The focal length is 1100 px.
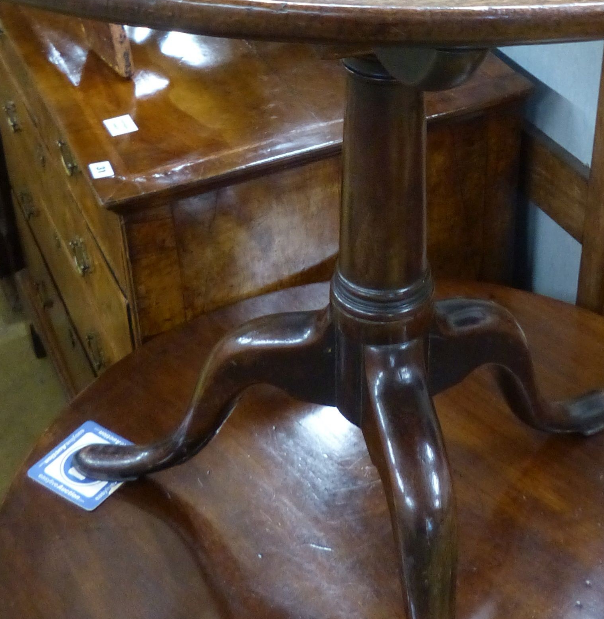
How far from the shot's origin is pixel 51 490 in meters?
1.07

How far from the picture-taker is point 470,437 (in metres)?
1.12

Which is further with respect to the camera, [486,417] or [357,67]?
[486,417]

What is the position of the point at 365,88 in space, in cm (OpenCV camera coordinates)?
(5, -16, 80)

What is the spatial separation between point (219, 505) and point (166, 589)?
0.36ft

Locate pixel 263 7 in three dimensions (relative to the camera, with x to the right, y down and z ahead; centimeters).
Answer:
(-2, -14, 50)

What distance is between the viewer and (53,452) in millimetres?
1102

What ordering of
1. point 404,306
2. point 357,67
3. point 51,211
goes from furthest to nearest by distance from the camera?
point 51,211 > point 404,306 > point 357,67

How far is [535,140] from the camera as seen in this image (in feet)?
4.42

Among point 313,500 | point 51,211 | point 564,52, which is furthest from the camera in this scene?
point 51,211

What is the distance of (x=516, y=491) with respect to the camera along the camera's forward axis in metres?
1.05

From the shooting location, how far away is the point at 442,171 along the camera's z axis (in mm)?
1302

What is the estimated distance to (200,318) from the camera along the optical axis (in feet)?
4.09

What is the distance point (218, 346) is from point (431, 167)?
42 centimetres

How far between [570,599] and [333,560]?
0.21m

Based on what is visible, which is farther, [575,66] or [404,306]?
[575,66]

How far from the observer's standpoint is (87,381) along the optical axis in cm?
166

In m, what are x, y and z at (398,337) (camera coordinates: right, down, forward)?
(0.08, 0.02, 0.91)

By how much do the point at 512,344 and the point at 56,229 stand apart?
77cm

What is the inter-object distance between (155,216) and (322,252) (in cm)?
23

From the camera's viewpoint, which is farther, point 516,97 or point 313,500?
point 516,97

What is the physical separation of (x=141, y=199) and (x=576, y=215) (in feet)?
1.72

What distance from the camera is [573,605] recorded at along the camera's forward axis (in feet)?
3.07
